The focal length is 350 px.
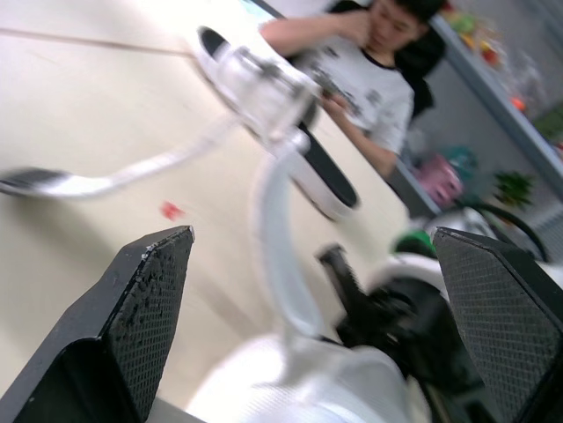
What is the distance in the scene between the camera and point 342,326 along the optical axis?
0.659ft

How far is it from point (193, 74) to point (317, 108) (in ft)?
0.463

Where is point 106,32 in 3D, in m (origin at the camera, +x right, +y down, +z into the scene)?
(-0.142, -0.145, 0.276)

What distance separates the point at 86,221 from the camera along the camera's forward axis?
0.537 feet

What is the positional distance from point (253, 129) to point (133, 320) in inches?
12.77

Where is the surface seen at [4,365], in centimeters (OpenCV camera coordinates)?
(-9.0, 5.0, 11.1)

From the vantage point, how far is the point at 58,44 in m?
0.225

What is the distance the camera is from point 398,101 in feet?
3.570

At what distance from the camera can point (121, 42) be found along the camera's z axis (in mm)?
283

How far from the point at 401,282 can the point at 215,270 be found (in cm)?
10.7

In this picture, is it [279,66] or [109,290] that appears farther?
[279,66]

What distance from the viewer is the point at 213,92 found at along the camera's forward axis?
0.359 m

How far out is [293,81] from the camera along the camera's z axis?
0.349 m

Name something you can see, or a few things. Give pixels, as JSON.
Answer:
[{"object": "loose strap", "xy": [274, 229]}]

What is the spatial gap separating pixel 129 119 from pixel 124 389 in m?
0.209

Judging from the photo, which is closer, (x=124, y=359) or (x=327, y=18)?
(x=124, y=359)

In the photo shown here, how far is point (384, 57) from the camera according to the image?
3.524ft

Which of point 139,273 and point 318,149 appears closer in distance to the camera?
point 139,273
